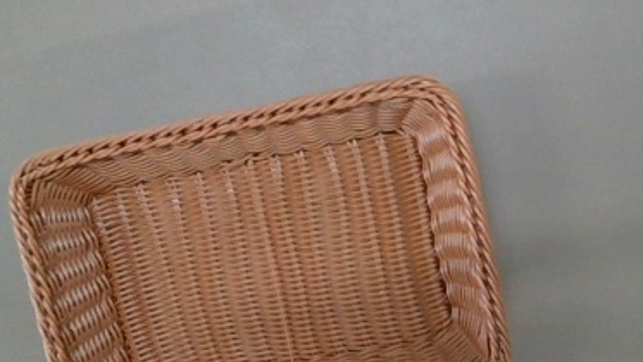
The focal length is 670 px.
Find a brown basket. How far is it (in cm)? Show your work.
Pixel: (274, 269)
Edge pixels: (37, 320), (486, 227)
Size in the image = sqrt((486 - 37)^2 + (320 - 227)^2) = 459 px
True size: about 34.0 cm
Depth = focal length * true size / size in the image = 670 * 34.0 / 459 = 49.6 cm
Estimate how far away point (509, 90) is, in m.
0.535
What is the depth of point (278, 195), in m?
0.542
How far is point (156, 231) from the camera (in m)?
0.547
